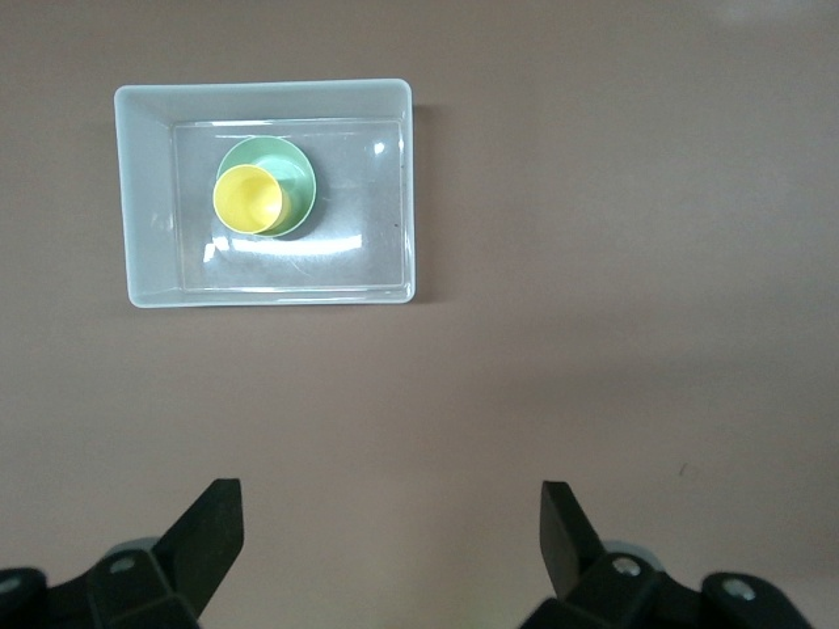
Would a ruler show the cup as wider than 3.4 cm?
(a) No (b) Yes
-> b
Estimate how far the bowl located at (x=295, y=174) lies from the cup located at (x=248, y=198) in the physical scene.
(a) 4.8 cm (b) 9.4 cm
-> b
